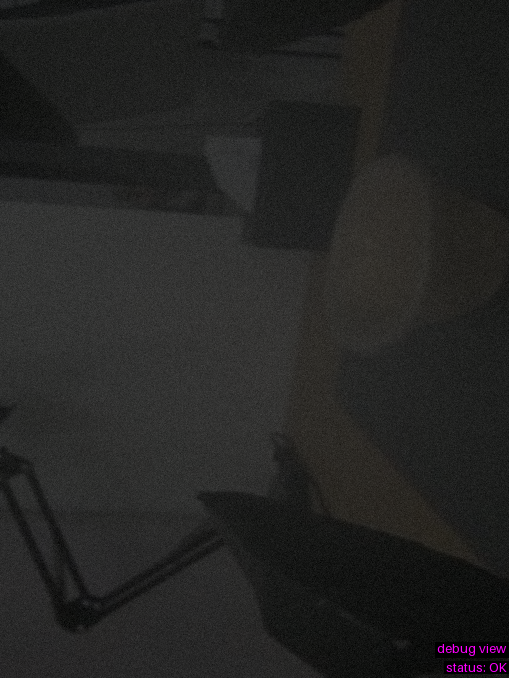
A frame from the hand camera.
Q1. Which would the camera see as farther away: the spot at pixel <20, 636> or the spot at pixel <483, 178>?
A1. The spot at pixel <20, 636>

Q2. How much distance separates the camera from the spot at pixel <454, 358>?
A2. About 49.0 cm

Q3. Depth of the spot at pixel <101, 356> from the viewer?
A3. About 97.1 cm

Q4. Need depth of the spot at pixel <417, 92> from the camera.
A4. About 58.5 cm

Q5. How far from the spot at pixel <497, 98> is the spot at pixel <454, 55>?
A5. About 9.5 cm

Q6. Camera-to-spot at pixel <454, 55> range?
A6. About 51.3 cm

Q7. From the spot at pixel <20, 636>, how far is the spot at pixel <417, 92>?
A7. About 101.0 cm

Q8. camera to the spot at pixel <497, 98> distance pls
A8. About 44.7 cm

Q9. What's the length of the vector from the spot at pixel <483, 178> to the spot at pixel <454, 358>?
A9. About 15.1 cm

